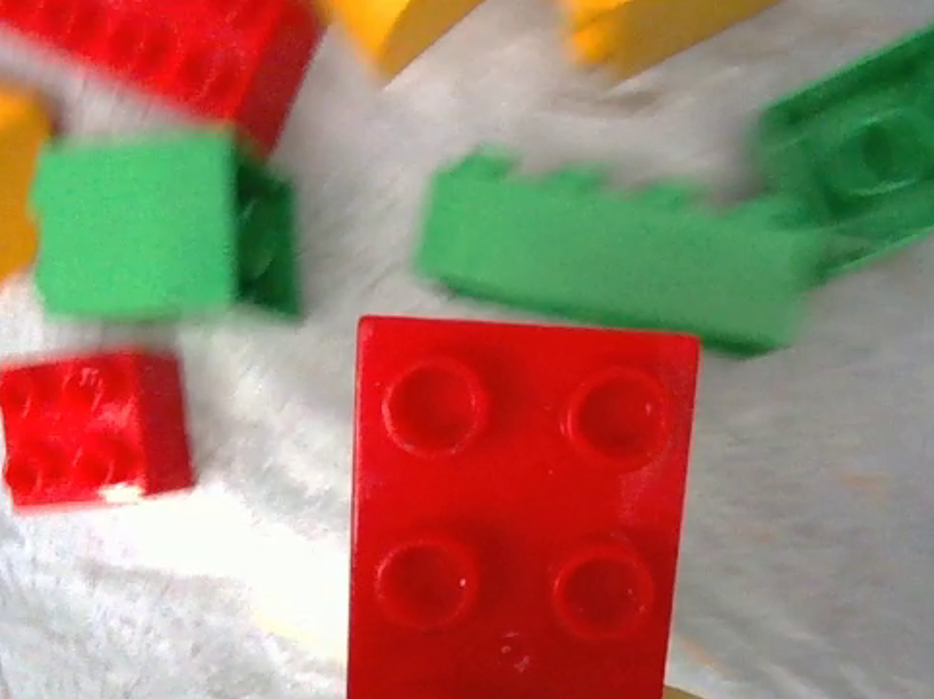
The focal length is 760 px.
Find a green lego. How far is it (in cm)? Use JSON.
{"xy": [161, 227], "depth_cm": 13.6}
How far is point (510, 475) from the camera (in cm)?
6.8
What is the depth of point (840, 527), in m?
0.15
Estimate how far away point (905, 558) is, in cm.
14.8
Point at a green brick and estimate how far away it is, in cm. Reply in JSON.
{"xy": [559, 243], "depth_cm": 12.5}
